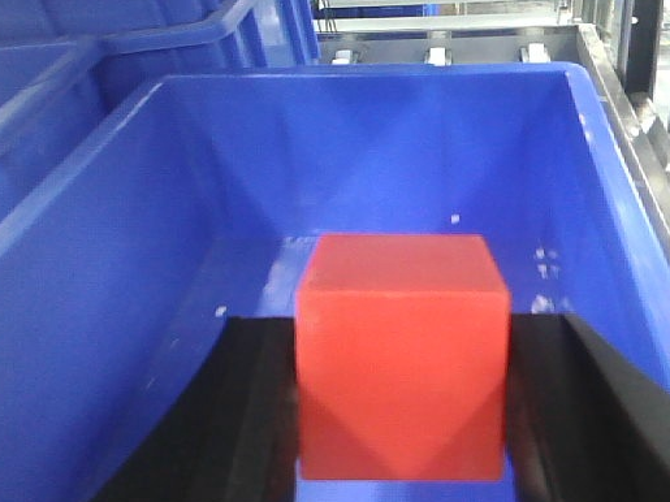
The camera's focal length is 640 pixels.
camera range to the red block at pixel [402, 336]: 10.5cm.
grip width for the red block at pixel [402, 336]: 3.5cm.
